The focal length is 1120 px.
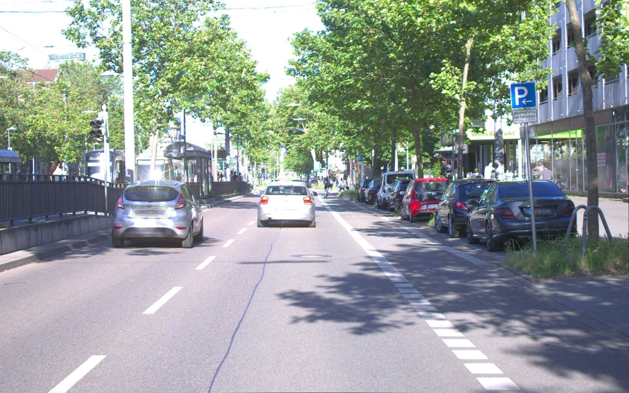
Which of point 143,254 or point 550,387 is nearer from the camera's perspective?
point 550,387

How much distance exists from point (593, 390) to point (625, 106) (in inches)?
1971

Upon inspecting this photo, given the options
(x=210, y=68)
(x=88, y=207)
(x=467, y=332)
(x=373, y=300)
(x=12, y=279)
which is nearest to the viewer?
(x=467, y=332)

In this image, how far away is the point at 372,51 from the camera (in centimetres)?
4015

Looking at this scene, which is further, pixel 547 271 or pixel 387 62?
pixel 387 62

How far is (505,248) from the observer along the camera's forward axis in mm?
22679

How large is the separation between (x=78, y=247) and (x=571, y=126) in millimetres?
39857

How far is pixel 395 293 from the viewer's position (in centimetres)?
1472

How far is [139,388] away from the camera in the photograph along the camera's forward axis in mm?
7835

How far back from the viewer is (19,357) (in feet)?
29.6

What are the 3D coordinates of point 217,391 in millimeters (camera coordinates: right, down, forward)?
(-655, 1367, 7748)

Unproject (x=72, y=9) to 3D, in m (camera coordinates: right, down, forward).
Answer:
(-9.71, -7.35, 45.51)

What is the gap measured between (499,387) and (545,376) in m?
0.69

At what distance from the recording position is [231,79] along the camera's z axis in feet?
148

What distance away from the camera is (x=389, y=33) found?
39.7 metres

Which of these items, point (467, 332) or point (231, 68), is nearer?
point (467, 332)

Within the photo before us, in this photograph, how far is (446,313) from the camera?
12537 mm

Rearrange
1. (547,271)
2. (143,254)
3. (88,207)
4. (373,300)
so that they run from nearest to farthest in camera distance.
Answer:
(373,300) < (547,271) < (143,254) < (88,207)

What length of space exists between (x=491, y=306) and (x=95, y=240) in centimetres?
1302

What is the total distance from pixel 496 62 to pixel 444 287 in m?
24.9

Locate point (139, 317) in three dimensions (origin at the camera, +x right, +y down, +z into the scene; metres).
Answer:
(-1.82, 1.31, 11.78)

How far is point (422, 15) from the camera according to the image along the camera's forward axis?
3133cm

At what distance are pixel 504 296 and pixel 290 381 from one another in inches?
276
